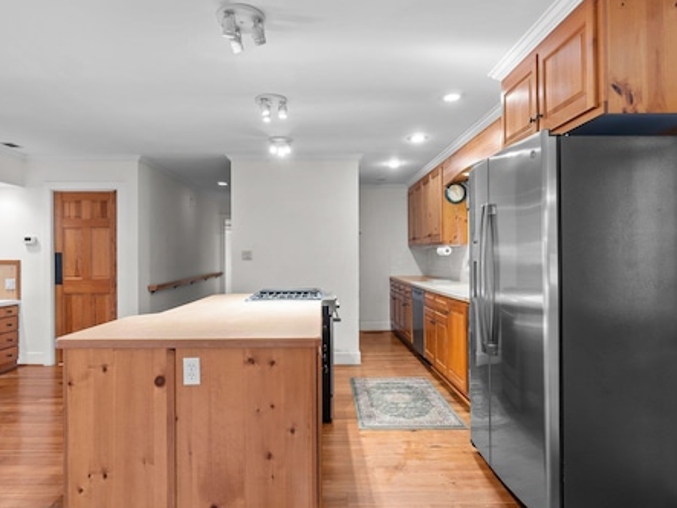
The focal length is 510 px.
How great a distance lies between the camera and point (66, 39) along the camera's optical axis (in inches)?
106

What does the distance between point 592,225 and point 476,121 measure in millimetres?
2498

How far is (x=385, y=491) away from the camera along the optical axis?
107 inches

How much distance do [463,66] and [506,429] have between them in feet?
7.03

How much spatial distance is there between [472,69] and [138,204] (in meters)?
4.12

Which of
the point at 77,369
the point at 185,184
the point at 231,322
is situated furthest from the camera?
the point at 185,184

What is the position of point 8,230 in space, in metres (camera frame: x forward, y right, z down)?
(5.75, -3.84, -0.27)

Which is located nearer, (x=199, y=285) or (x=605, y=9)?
(x=605, y=9)

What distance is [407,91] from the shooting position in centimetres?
364

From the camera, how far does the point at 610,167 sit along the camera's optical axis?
2.28 metres

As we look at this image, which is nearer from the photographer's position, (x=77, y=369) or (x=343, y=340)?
(x=77, y=369)

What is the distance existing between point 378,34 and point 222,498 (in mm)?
2375

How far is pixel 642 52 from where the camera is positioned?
87.4 inches

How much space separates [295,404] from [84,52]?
232cm

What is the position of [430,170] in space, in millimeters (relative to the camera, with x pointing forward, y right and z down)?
(6634, 1167, -1066)

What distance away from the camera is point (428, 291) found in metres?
5.47

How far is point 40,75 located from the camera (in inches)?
127

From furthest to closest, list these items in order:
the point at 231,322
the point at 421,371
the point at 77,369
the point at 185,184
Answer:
the point at 185,184 → the point at 421,371 → the point at 231,322 → the point at 77,369

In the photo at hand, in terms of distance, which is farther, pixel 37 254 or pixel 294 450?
pixel 37 254

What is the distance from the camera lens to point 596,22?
226 cm

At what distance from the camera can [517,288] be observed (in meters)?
2.54

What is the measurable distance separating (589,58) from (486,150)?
222cm

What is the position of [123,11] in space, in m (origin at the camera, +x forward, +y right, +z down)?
(2.41, -1.03, -1.16)
